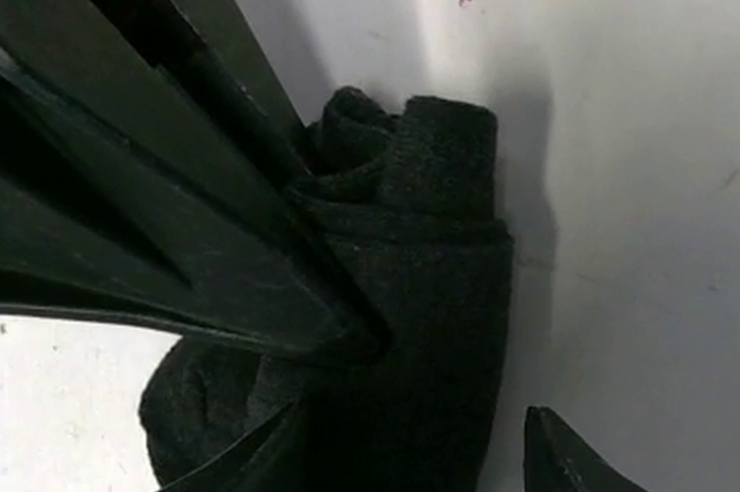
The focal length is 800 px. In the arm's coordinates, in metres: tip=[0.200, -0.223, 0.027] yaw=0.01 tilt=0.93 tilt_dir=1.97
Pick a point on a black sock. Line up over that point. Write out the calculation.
Black sock: at (405, 446)
Spot straight below the gripper: (420, 421)
Offset right in the picture ≈ 0.002 m
Offset up in the picture ≈ -0.004 m
Picture right, in the arm's axes = (cos(yaw), sin(yaw)) = (cos(0.01), sin(0.01)) = (1.000, 0.010)
Picture up, in the arm's axes = (-sin(yaw), cos(yaw)) = (-0.010, 1.000)
Move = offset right × picture right + offset up × picture up = 0.002 × (1.000, 0.010) + (-0.004) × (-0.010, 1.000) = (0.002, -0.004) m
Goal = tip + move = (0.200, -0.223) + (0.002, -0.004) = (0.202, -0.227) m
Distance to move = √(0.002² + (-0.004)²) = 0.004 m
Lined up before moving (within 0.02 m)? 0.004 < 0.02, so yes
